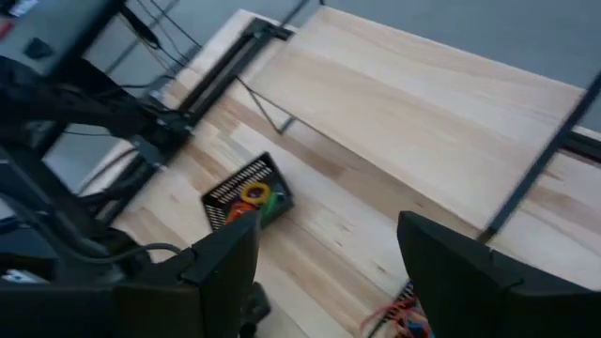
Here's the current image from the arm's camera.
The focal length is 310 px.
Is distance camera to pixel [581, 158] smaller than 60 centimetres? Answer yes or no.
Yes.

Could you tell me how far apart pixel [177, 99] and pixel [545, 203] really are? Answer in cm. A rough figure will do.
79 centimetres.

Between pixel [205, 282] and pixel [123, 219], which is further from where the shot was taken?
Pixel [123, 219].

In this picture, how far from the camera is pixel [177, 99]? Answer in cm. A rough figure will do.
78 centimetres.

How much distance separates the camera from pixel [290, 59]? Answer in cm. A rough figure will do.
50 centimetres.

